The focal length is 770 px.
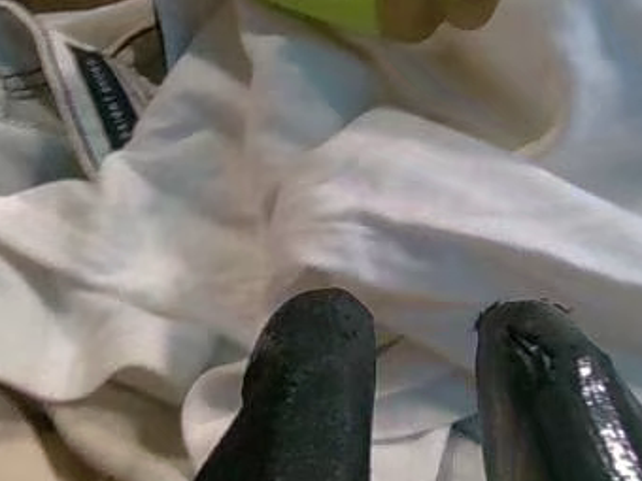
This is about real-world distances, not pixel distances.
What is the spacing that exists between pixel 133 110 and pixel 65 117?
0.02m

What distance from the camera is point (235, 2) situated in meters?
0.22

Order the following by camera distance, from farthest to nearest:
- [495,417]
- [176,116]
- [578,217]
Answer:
[176,116] > [578,217] > [495,417]

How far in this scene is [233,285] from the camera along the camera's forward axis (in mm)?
190

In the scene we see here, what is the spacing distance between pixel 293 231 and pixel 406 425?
1.82 inches

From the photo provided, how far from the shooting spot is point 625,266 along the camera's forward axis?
139 millimetres

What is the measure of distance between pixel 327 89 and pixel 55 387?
96 millimetres

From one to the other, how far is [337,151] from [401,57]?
3.5 centimetres

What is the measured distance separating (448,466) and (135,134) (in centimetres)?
13.8

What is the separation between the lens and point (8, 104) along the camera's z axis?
0.877 feet

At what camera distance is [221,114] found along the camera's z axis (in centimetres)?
22.5

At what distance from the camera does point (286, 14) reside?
0.20 meters

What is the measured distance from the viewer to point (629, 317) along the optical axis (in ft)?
0.46

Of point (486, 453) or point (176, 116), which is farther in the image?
point (176, 116)

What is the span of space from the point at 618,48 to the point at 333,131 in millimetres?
71

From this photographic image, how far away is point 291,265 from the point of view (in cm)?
15.7

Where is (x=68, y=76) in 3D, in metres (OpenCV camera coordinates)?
(-0.081, -0.053, 0.258)

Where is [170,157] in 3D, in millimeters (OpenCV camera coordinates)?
(-42, -23, 223)

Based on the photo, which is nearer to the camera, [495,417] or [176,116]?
[495,417]

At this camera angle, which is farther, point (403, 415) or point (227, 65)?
point (227, 65)

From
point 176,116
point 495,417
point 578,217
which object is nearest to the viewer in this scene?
point 495,417

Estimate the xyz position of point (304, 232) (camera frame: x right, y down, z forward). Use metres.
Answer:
(-0.003, -0.001, 0.157)

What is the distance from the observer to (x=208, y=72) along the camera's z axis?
9.07 inches
